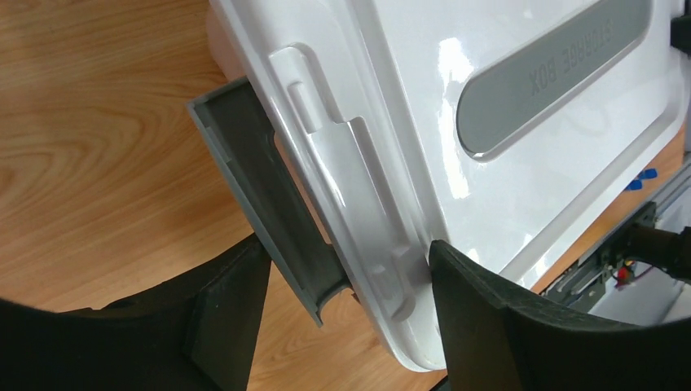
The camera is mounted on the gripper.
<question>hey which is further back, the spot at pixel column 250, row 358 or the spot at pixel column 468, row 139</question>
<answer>The spot at pixel column 468, row 139</answer>
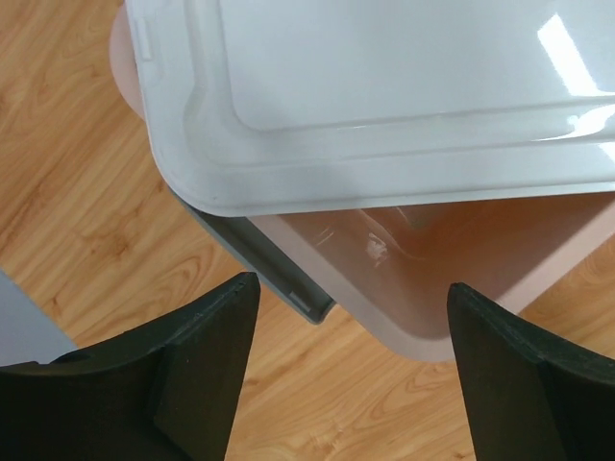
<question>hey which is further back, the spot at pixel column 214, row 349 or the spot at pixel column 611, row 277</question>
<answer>The spot at pixel column 611, row 277</answer>
